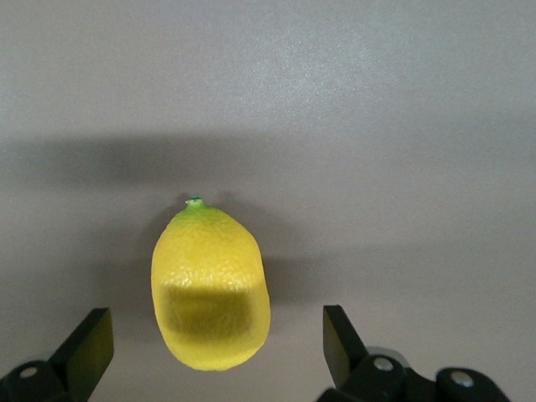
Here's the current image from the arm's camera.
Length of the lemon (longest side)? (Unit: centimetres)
8.9
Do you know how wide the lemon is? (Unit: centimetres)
5.6
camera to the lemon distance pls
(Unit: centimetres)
16.6
